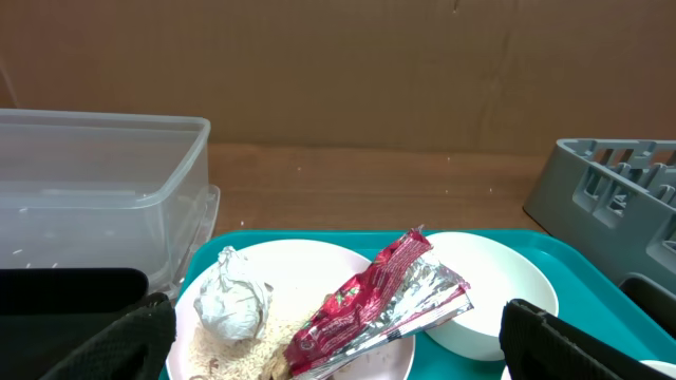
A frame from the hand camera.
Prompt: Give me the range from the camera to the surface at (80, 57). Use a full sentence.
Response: Along the camera's viewing axis, the surface at (80, 57) is 51.5 centimeters out.

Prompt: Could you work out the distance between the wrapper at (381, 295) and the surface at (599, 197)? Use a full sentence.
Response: The real-world distance between the wrapper at (381, 295) and the surface at (599, 197) is approximately 30.0 centimeters.

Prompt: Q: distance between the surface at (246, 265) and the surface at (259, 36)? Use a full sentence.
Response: The distance from the surface at (246, 265) to the surface at (259, 36) is 39.9 centimeters.

